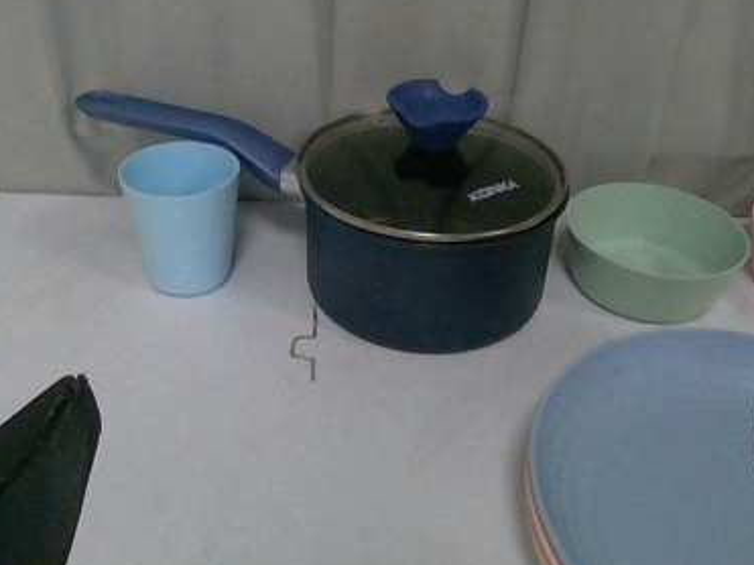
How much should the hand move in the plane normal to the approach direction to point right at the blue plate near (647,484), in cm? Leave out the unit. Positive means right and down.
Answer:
[14.5, 24.7]
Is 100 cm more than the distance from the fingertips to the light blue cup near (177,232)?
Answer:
Yes
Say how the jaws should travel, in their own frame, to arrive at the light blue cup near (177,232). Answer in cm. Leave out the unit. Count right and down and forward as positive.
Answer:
[-10.7, 19.3, 35.2]
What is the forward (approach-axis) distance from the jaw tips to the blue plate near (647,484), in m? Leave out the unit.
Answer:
0.201
